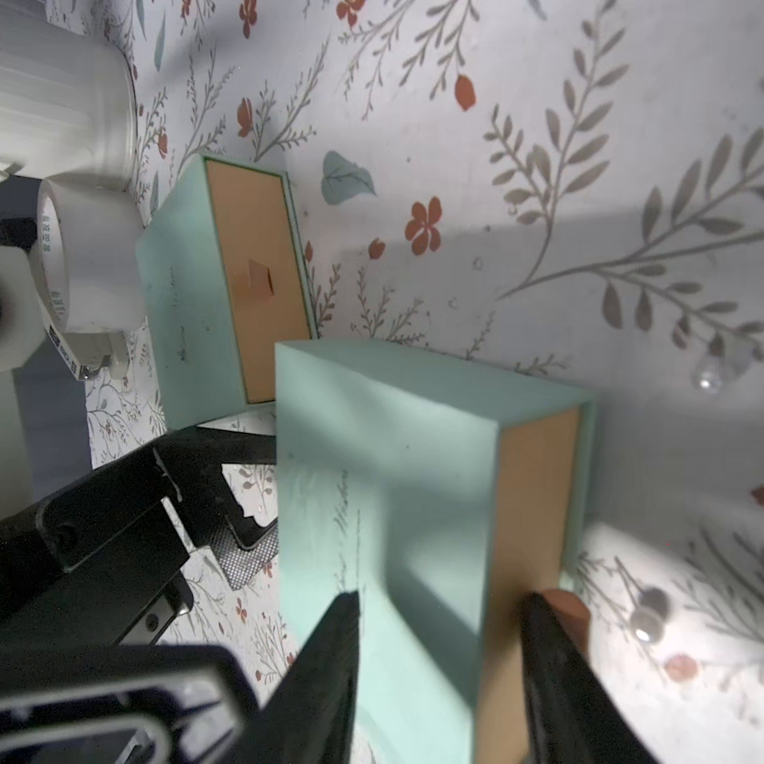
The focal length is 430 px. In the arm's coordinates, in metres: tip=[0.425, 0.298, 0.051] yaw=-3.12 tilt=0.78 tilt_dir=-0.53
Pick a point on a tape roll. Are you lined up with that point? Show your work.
Tape roll: at (89, 264)
Going straight down, the gripper lands at: (445, 619)
Offset right in the picture ~ -0.299 m
Offset up in the picture ~ 0.099 m
Picture right, in the arm's axes = (cos(yaw), sin(yaw)) = (cos(-3.12), sin(-3.12)) = (-1.000, -0.022)
Picture up, in the arm's axes = (-sin(yaw), cos(yaw)) = (0.022, -1.000)
Move = offset right * picture right + offset up * picture up = -0.299 * (-1.000, -0.022) + 0.099 * (0.022, -1.000) = (0.301, -0.092) m
Target = tip + move = (0.425, 0.298) + (0.301, -0.092) = (0.726, 0.206) m
Length of the move = sqrt(0.301**2 + (-0.092)**2) = 0.315 m
Lined up (within 0.02 m)? 0.315 >= 0.02, so no
